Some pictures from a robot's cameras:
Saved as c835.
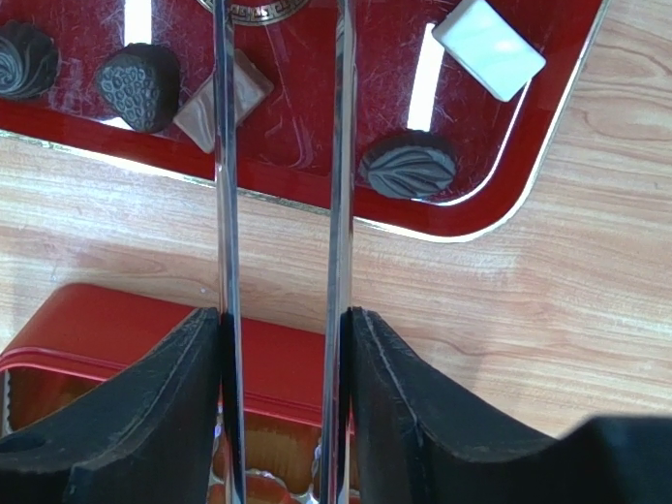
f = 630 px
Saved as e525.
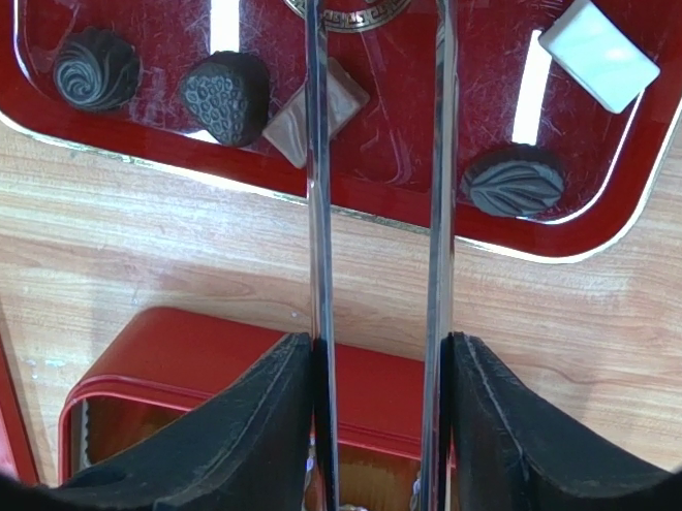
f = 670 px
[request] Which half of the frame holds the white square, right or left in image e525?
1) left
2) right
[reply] 2
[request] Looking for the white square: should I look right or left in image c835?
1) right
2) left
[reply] 1
